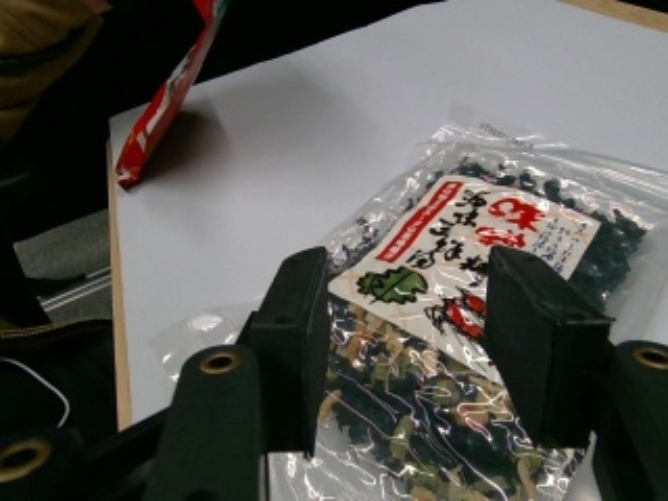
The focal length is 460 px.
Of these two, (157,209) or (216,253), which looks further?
(157,209)

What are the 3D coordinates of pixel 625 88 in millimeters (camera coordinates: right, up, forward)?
(233, 130, 345)

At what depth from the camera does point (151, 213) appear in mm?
371

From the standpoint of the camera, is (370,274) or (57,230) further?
(57,230)

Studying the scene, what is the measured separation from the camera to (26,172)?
17.07 inches

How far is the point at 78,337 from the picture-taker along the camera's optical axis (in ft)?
1.33

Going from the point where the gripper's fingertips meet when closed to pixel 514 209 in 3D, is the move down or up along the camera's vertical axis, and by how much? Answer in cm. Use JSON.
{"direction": "up", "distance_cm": 3.0}

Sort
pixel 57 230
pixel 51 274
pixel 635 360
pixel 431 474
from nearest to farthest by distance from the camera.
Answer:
pixel 635 360 → pixel 431 474 → pixel 51 274 → pixel 57 230

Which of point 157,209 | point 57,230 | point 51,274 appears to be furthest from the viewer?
point 57,230

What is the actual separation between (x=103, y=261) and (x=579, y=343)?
155.7cm

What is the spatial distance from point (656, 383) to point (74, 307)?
1.48 metres

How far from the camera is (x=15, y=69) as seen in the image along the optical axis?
39.3 centimetres

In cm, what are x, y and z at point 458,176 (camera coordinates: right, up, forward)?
(8.0, 4.8, 28.5)

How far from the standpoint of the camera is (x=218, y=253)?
318 mm

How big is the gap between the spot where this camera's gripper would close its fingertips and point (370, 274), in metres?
0.13

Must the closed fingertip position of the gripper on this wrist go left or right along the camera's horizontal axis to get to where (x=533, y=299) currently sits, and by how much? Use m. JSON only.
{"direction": "right", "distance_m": 0.018}

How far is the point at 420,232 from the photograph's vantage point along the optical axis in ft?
0.84

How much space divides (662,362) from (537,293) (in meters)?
0.02

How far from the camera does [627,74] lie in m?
0.36

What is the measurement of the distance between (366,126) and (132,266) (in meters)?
0.21

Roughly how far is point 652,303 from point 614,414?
7.35 inches

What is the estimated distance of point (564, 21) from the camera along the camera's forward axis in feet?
1.47

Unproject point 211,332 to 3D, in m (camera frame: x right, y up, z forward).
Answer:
(-0.064, -0.044, 0.246)

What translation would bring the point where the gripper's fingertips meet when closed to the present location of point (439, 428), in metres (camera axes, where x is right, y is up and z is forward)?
(0.024, -0.063, 0.063)

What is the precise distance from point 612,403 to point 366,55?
0.49 m

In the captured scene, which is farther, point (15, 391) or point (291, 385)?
point (15, 391)

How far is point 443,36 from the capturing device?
48.8 centimetres
